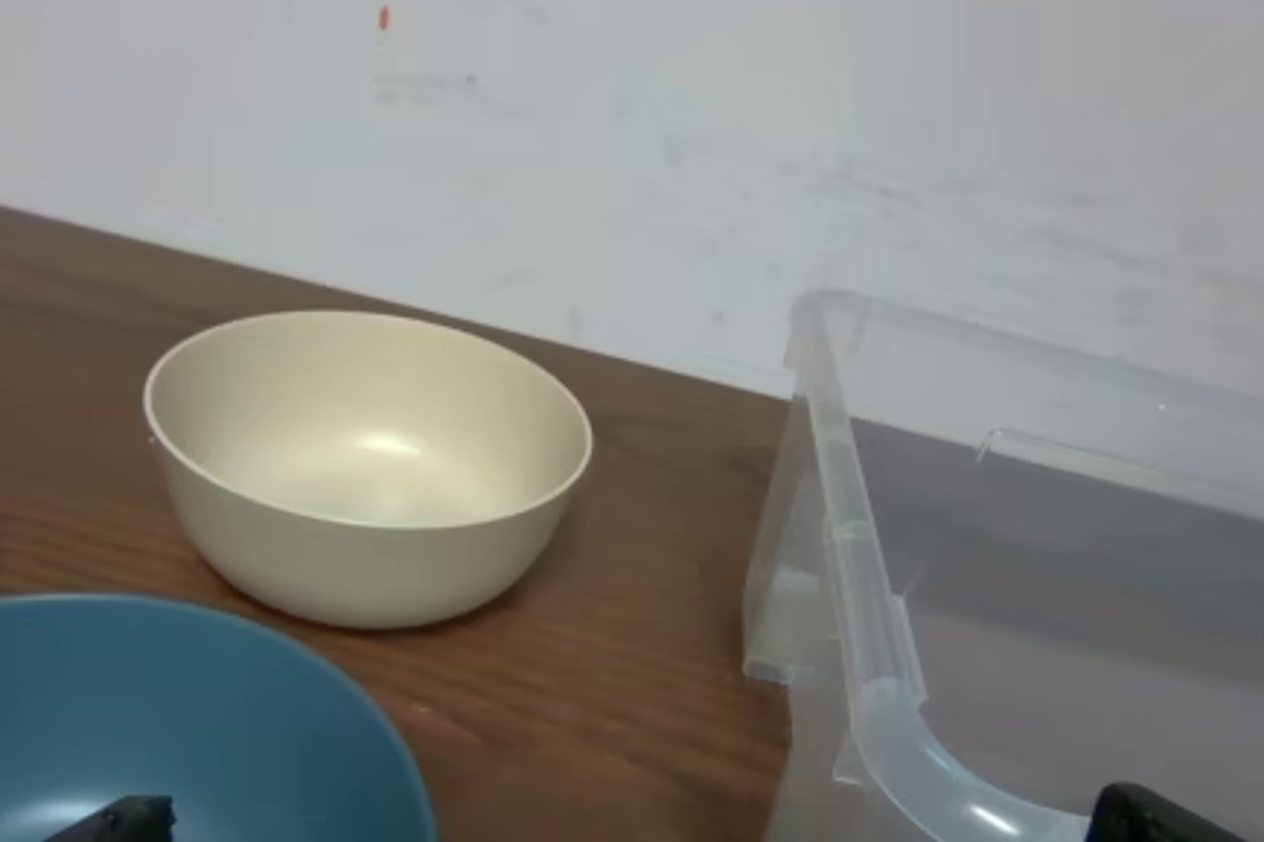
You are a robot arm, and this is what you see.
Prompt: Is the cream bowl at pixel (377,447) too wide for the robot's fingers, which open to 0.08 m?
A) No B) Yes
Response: B

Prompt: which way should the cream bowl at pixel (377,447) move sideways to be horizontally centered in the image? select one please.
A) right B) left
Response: A

